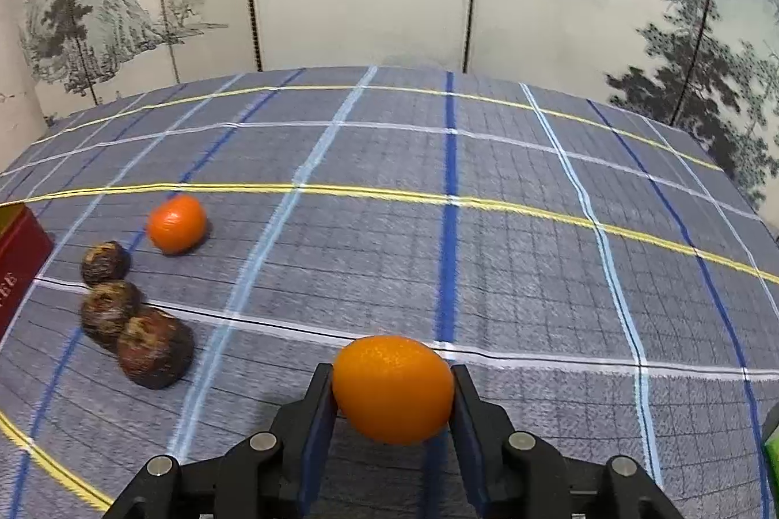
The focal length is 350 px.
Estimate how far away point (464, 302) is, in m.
0.170
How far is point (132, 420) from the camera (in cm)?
12.3
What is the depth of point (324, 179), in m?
0.237
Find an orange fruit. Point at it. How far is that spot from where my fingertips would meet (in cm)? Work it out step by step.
Where the fingertips would meet: pixel (392, 381), depth ≈ 12.9 cm
Orange fruit: pixel (391, 385), depth ≈ 9.4 cm
Forward = object depth − fingertip depth = 9.4 − 12.9 = -3.5 cm
Right of the fingertips ≈ -0.1 cm
Down from the fingertips ≈ -0.9 cm
Distance = √(forward² + right² + down²) = √((-3.5)² + (-0.1)² + (-0.9)²) = 3.6 cm
